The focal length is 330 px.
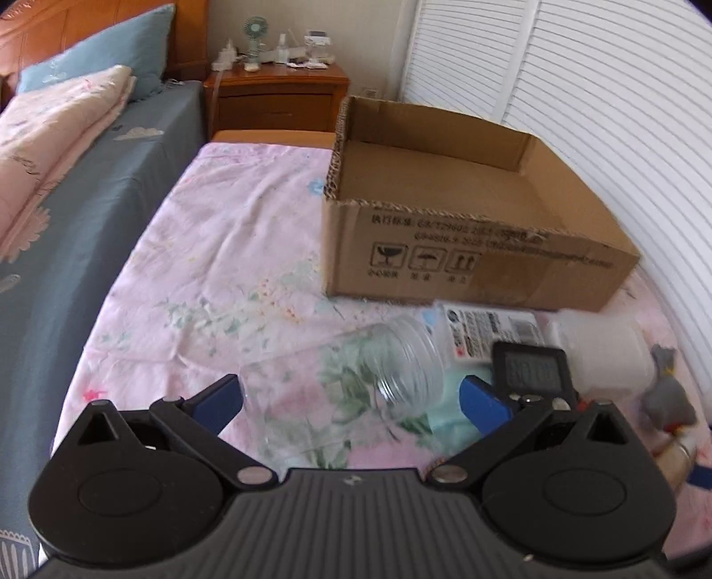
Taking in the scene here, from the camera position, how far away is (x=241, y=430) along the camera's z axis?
0.161 meters

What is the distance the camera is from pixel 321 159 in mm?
354

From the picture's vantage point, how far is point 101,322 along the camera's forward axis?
7.44 inches

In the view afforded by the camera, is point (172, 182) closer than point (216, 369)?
No

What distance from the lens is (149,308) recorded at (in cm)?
20.1

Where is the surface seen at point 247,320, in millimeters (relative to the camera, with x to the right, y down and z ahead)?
(-68, 13, 206)

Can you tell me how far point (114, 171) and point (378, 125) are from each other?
1.632ft

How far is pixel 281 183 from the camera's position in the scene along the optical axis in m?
0.315

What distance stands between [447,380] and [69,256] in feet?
1.581

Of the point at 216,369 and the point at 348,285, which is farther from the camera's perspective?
the point at 348,285

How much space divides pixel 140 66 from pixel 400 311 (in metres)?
1.107

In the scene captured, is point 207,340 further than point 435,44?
No

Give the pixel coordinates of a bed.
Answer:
(67, 222)

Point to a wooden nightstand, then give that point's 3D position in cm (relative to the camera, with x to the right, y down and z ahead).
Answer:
(276,97), at (-24.6, -65.5, 91.3)

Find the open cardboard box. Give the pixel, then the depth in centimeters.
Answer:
(472, 262), 19.9 centimeters

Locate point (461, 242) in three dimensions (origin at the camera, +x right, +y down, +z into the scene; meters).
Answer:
(0.065, -0.034, 0.187)

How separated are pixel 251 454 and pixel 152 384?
75 millimetres

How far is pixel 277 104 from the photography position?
36.79 inches

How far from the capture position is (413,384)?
0.192m

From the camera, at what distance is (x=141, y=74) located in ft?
2.270

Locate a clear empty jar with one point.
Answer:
(343, 383)
